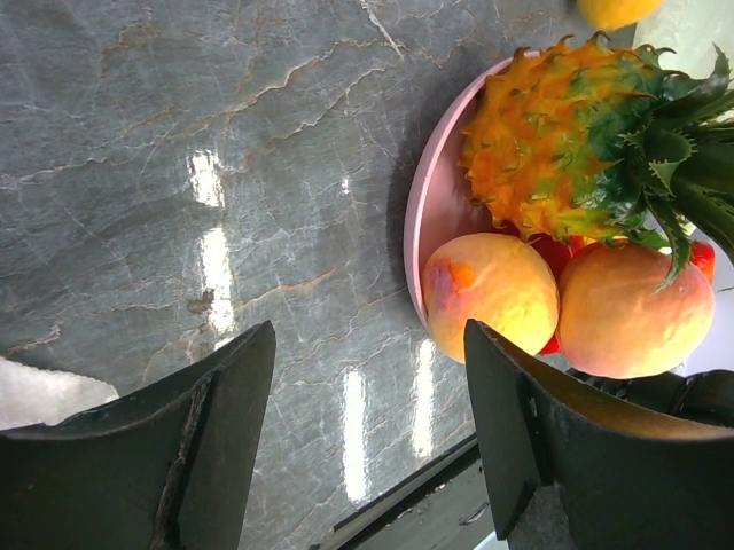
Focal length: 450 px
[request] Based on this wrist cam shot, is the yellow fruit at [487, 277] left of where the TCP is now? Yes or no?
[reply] No
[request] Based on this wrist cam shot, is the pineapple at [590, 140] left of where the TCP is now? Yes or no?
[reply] No
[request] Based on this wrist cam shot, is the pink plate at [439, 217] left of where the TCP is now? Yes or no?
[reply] No
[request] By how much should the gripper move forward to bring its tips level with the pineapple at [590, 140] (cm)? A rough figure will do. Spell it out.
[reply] Eight centimetres
